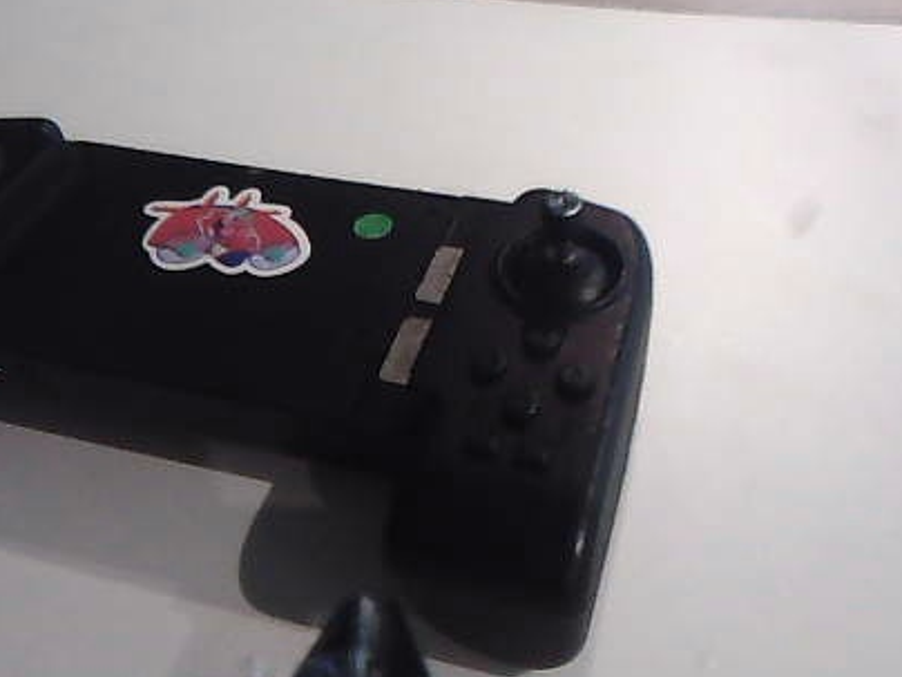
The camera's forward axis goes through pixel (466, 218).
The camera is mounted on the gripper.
Give the vector from the gripper fingertips to the green light in mm, in the camera frame with x right, y down, z forward.
=> -16, -35, 166
position of the pinkish sticker wrt camera, x right, y down, z forward, units mm?
=> -58, 4, 264
Where is the remote control located with respect to the camera? Answer as x, y, z in mm, with axes x right, y down, z forward.
=> -4, 27, 216
